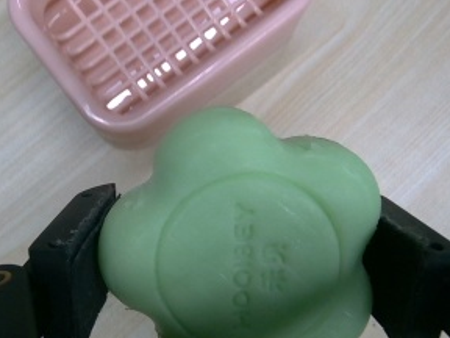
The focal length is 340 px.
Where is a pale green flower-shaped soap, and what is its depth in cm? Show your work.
Location: (235, 238)
Edges: (102, 231), (361, 253)
Size in the image = √((361 - 102)² + (253 - 231)²) = 260 px
Real size ≈ 5.7 cm
Distance from the camera = focal length · real size / size in the image = 340 · 5.7 / 260 = 7.5 cm
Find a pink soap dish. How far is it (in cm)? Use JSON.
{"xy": [142, 57], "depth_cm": 16.6}
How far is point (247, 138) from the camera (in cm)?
6.8
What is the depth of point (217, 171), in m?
0.07
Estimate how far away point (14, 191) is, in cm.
16.8
